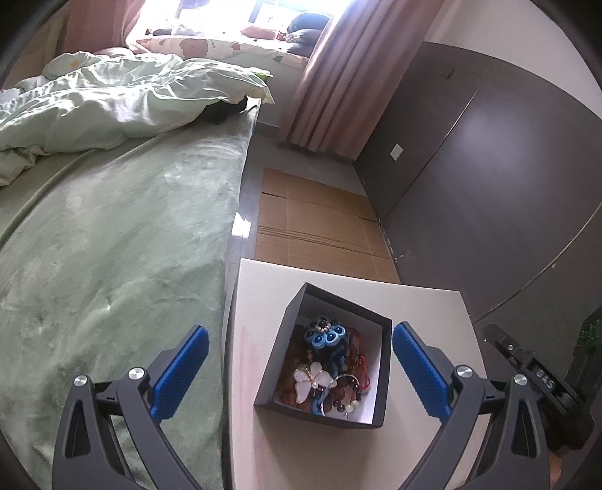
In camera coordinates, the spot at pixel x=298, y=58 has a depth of 107.0 centimetres.
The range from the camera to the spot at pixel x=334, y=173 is 152.0 centimetres.
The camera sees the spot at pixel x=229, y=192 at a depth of 37.3 centimetres.
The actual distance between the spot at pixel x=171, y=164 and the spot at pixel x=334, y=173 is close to 133.0 centimetres.
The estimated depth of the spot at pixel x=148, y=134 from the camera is 35.8 centimetres.
